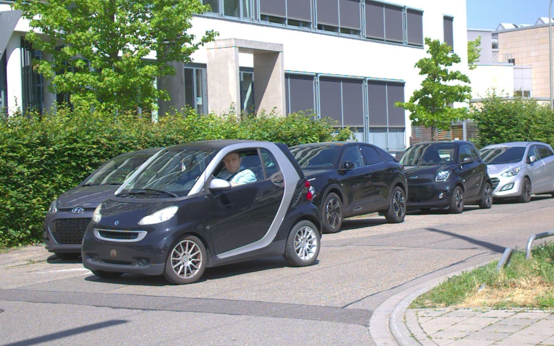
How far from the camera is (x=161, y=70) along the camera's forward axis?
23648mm

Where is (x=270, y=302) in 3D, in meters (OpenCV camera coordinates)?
(-0.06, 1.13, 10.38)

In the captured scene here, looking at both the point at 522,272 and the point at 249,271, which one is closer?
the point at 522,272

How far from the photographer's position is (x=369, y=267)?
506 inches

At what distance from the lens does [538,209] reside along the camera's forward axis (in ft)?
72.9

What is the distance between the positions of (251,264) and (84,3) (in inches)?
439

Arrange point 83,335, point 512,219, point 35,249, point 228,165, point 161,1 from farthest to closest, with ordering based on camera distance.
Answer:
point 161,1 > point 512,219 > point 35,249 > point 228,165 > point 83,335

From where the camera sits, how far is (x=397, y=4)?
46690mm

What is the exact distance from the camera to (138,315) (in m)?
9.80

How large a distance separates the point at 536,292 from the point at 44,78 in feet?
61.5

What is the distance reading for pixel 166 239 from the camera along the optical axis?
42.0ft

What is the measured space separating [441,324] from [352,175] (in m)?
10.8

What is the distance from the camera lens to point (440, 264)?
13.3 meters

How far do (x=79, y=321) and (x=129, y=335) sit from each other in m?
0.86

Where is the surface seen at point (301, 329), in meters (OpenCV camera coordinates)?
(0.19, 1.19, 9.01)

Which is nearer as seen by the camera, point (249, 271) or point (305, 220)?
point (249, 271)

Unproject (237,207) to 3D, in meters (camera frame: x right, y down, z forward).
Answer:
(-0.45, 0.39, 13.21)

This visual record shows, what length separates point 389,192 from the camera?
68.2ft

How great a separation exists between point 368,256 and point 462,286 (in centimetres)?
310

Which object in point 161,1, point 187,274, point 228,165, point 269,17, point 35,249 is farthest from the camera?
point 269,17

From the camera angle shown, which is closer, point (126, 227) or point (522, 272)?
point (522, 272)

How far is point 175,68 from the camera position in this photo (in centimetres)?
2612

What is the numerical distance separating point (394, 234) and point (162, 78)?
8206 millimetres
